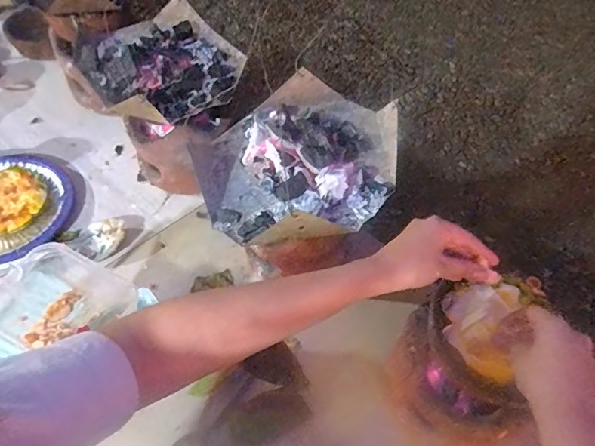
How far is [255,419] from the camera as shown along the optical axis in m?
0.60

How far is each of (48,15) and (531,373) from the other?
3.025 feet

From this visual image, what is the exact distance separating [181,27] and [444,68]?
6.752 feet

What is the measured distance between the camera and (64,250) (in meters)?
0.53

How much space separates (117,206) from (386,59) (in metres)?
2.12

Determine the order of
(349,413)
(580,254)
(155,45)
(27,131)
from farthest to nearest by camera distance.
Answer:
(580,254) → (27,131) → (155,45) → (349,413)

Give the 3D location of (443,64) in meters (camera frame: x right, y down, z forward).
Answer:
(0.841, -0.912, 2.488)

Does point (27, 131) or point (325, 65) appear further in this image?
point (325, 65)

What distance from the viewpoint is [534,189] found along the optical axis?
77.61 inches

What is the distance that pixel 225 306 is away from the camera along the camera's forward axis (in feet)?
1.14

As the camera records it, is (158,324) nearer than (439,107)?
Yes

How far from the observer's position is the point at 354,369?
0.64 meters

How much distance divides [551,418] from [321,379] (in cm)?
35.6

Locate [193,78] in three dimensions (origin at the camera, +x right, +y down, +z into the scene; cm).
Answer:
(-16.3, -22.7, 68.3)

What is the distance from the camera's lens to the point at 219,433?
0.59 m

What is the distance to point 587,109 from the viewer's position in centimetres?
224.8

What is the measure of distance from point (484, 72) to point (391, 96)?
602mm

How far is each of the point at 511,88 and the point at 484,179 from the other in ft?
2.36

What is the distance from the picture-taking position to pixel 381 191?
1.834ft

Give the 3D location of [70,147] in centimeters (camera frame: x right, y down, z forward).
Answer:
(-47.2, -15.7, 90.6)

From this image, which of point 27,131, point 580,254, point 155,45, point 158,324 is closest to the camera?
point 158,324

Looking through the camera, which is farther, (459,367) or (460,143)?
(460,143)

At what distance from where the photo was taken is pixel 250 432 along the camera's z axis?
589 millimetres
